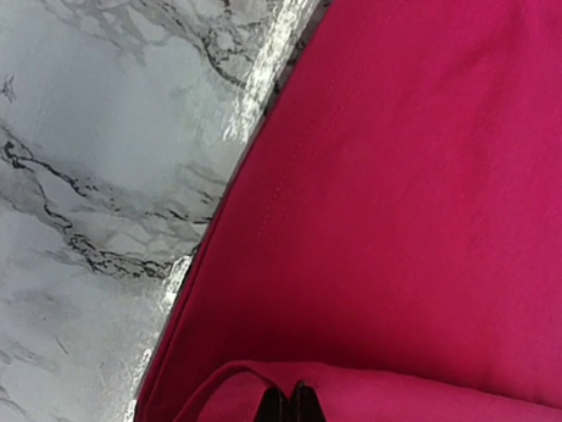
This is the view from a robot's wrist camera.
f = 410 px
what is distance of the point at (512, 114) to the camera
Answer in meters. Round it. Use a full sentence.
From the lens, the point at (512, 114) is about 0.15 metres away.
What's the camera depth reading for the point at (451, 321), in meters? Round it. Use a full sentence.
The camera sees the point at (451, 321) at a depth of 0.18 metres.
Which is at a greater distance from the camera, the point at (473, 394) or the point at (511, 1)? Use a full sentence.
Of the point at (473, 394) and the point at (511, 1), the one farther from the camera is the point at (473, 394).
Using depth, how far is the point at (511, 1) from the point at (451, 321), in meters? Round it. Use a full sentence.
The distance from the point at (511, 1) to the point at (451, 321) is 0.14 metres.
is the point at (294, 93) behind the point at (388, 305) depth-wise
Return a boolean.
False
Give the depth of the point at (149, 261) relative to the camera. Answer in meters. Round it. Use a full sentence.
The photo places the point at (149, 261) at a depth of 0.13 metres.
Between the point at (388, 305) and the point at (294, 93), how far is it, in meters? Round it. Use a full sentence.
The straight-line distance between the point at (294, 93) and the point at (388, 305) is 0.09 metres.
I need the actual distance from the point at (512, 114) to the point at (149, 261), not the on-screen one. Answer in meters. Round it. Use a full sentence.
A straight line from the point at (512, 114) to the point at (149, 261) would be 0.15 metres long.
